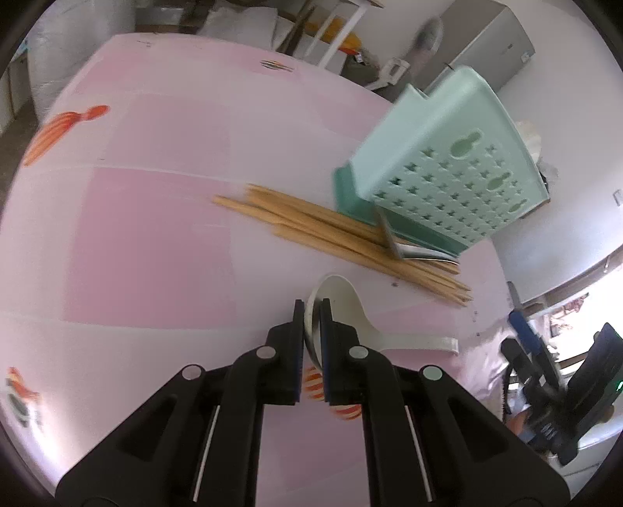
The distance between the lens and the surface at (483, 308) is 24.2 centimeters.
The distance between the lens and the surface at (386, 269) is 17.4 centimeters.
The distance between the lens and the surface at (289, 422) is 9.5 centimeters.
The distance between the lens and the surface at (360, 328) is 13.7 centimeters.
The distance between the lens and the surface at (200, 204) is 12.6 centimeters.
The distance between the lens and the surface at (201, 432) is 4.9 centimeters.
